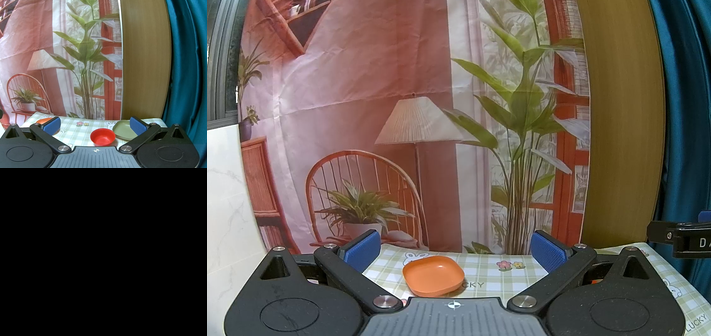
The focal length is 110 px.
the red bowl at (102, 136) to the surface at (82, 94) straight line ... 29.9 centimetres.
camera-to-wooden panel at (144, 56) distance ... 61.0 centimetres.
the surface at (103, 25) camera range ... 53.8 centimetres.
